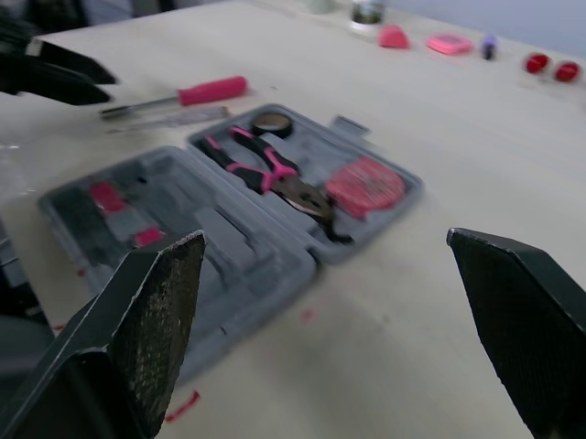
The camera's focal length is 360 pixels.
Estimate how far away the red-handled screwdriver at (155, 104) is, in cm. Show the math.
Actual span ≈ 17.0 cm
Opposite edges: (101, 116), (247, 84)
Span in the image = √((247 - 101)² + (116 - 84)²) = 149 px
Distance = focal length · actual span / span in the image = 360 · 17.0 / 149 = 41.1 cm
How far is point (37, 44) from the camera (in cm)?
31.9
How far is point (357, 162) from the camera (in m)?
0.311
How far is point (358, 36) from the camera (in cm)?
59.8
